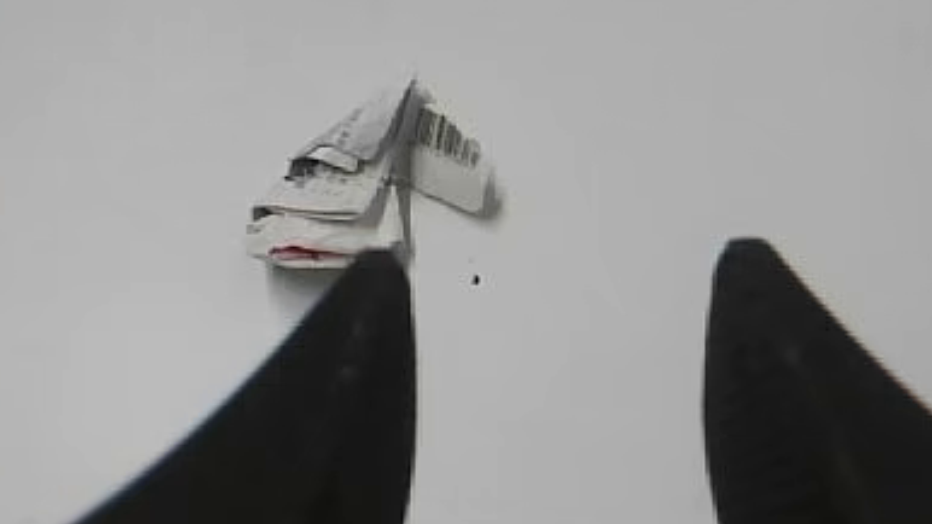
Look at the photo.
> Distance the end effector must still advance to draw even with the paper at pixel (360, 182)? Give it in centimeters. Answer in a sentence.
The gripper's remaining advance to be level with the paper at pixel (360, 182) is 22.3 centimeters.
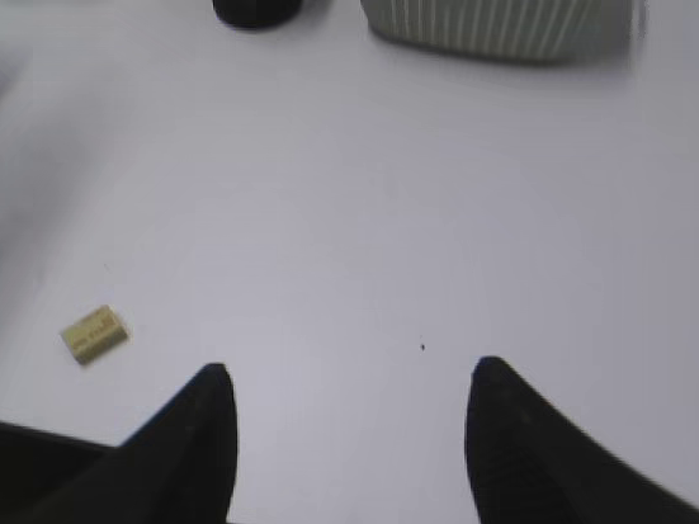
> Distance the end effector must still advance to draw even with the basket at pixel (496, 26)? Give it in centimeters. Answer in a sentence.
The gripper's remaining advance to be level with the basket at pixel (496, 26) is 37.2 centimeters.
